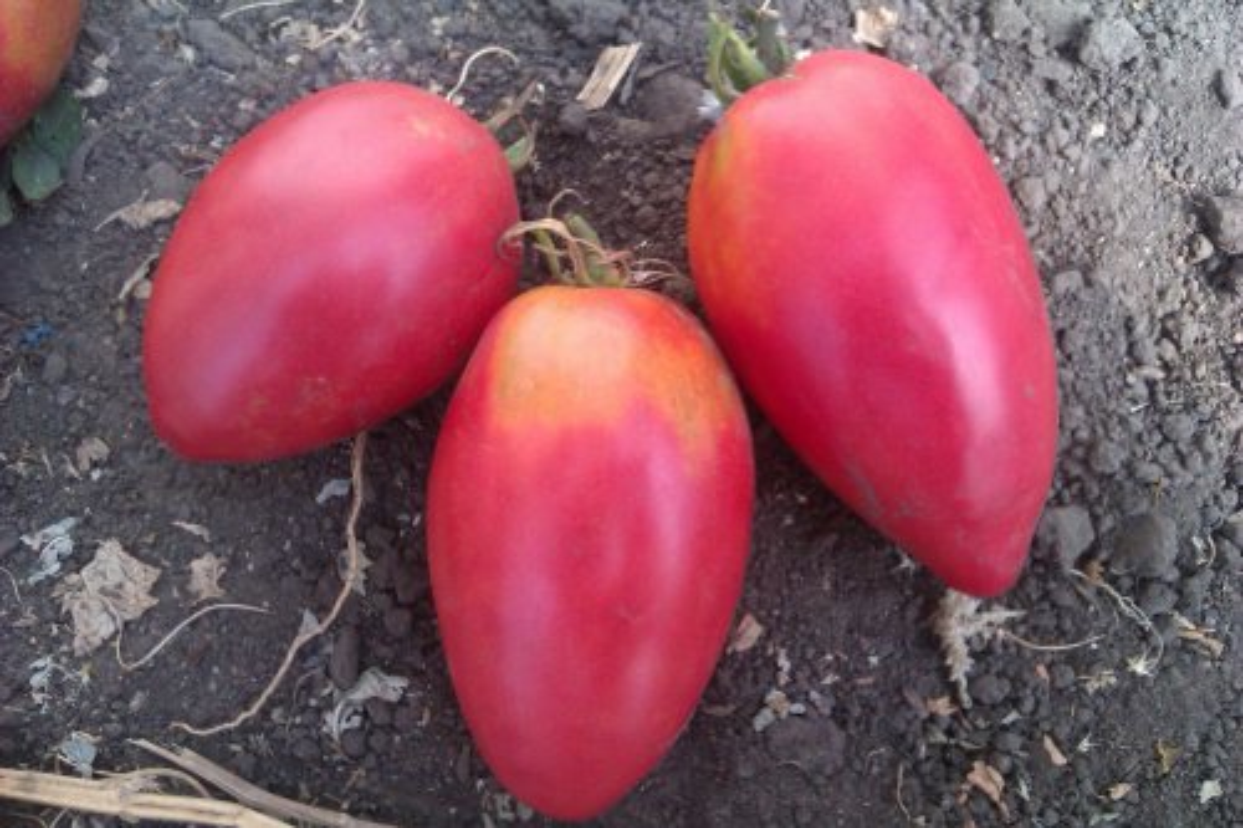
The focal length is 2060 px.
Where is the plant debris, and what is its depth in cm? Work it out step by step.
Position in the image: (105, 595)
Edges: (75, 655), (135, 558)
Size in pixels = sqrt((135 - 75)**2 + (655 - 558)**2) = 114 px
Physical size ~ 2.5 cm
Distance from the camera = focal length * physical size / size in pixels = 2060 * 2.5 / 114 = 45.2 cm
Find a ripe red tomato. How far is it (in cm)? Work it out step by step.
Position in the image: (883, 307)
Edges: (784, 78), (1003, 590)
Size in pixels = sqrt((1003 - 784)**2 + (590 - 78)**2) = 557 px
Physical size ~ 10.4 cm
Distance from the camera = focal length * physical size / size in pixels = 2060 * 10.4 / 557 = 38.5 cm
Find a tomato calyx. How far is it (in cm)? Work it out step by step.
Position in the image: (587, 254)
Edges: (508, 230), (684, 279)
Size in pixels = sqrt((684 - 508)**2 + (279 - 230)**2) = 183 px
Physical size ~ 3.7 cm
Distance from the camera = focal length * physical size / size in pixels = 2060 * 3.7 / 183 = 41.7 cm
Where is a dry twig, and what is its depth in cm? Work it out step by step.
Position in the image: (309, 627)
Edges: (229, 729), (366, 433)
Size in pixels = sqrt((366 - 229)**2 + (729 - 433)**2) = 326 px
Physical size ~ 6.9 cm
Distance from the camera = focal length * physical size / size in pixels = 2060 * 6.9 / 326 = 43.6 cm
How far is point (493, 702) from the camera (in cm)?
38.0
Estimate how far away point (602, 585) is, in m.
0.373
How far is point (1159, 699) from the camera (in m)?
0.429
